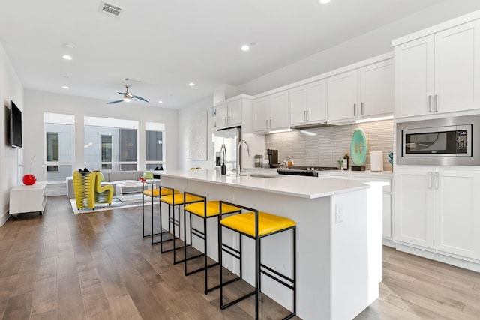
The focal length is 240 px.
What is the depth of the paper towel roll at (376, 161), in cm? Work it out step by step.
Opposite edges: (376, 151), (376, 171)
Real size ≈ 28.1 cm
Size in pixels = 171 - 151 = 20 px
Depth = focal length · real size / size in pixels = 240 · 28.1 / 20 = 337.2 cm
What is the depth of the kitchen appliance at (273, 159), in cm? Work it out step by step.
Opposite edges: (272, 149), (273, 167)
Real size ≈ 39.0 cm
Size in pixels = √((273 - 272)² + (167 - 149)²) = 18 px
Depth = focal length · real size / size in pixels = 240 · 39.0 / 18 = 520.0 cm
